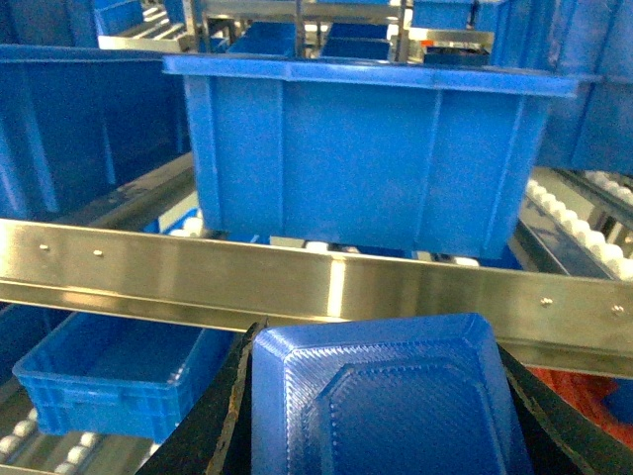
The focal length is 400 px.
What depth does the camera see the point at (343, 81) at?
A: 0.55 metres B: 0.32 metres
B
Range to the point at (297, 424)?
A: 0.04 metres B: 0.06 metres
B
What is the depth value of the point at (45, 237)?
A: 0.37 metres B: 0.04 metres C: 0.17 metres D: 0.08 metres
A
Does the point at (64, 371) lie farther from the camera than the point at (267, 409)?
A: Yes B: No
A
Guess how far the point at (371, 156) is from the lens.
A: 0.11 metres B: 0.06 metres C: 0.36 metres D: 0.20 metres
C
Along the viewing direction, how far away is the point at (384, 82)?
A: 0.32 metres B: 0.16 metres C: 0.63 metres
A
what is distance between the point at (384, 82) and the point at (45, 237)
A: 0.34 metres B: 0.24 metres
A
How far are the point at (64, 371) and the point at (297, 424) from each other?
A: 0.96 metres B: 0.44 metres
A
